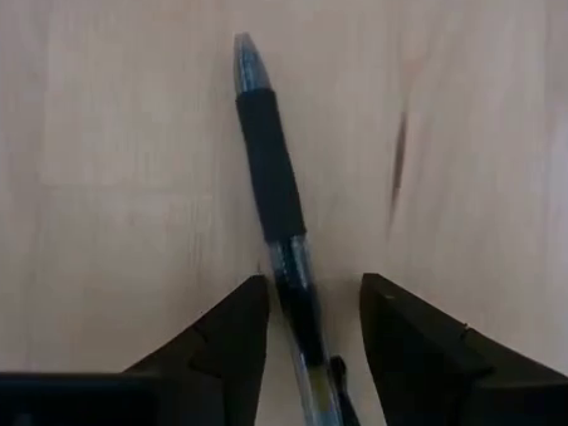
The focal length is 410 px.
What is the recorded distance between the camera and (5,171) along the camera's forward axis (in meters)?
0.10

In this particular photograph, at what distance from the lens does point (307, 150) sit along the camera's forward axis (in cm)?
11.2

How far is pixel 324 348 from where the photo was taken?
0.11 meters

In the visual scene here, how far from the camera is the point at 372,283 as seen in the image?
97mm

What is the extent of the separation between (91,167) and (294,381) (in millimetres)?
78

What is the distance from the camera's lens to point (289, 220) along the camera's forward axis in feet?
0.34

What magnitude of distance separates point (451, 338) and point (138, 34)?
0.10 metres

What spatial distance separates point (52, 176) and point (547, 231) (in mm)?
138

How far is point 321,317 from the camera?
0.354 feet

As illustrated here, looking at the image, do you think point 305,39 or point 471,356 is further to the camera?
point 305,39

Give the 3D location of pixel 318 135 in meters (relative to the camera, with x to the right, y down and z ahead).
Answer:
(0.009, -0.021, 0.113)

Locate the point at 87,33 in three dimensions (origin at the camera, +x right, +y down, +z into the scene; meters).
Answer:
(-0.053, -0.048, 0.107)

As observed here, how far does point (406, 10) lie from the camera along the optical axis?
0.12m

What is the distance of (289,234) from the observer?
0.343 feet

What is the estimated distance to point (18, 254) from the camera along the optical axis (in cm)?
10.2

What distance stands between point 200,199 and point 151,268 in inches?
0.88

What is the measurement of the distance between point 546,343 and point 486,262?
2.9 cm

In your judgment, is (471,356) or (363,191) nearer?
(471,356)

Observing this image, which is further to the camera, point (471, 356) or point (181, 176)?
point (181, 176)

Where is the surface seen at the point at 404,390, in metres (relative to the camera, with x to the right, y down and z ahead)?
(0.020, 0.029, 0.066)
